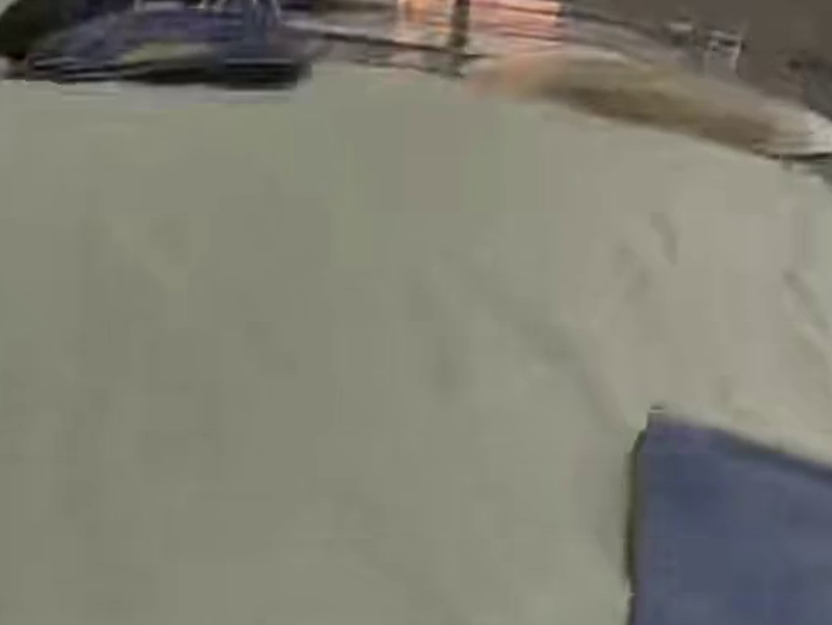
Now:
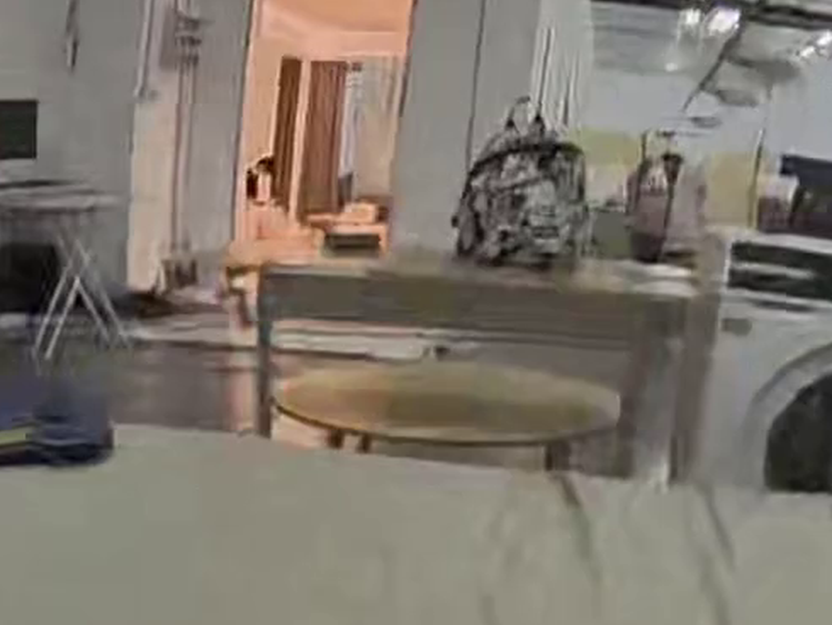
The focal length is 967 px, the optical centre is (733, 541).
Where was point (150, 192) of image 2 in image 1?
out of view
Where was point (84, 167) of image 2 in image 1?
out of view
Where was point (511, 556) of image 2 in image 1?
[804, 240]
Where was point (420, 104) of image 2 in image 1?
out of view
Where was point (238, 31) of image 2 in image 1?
out of view
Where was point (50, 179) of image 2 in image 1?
out of view
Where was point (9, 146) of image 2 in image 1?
out of view
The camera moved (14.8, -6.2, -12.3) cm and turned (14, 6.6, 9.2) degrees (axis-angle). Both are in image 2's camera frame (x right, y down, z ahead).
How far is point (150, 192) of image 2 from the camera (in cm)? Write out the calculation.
Match in image 1: out of view, so can't triangulate
Depth ≈ 518.1 cm
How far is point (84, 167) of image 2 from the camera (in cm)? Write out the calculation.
Match in image 1: out of view, so can't triangulate
Depth ≈ 482.5 cm
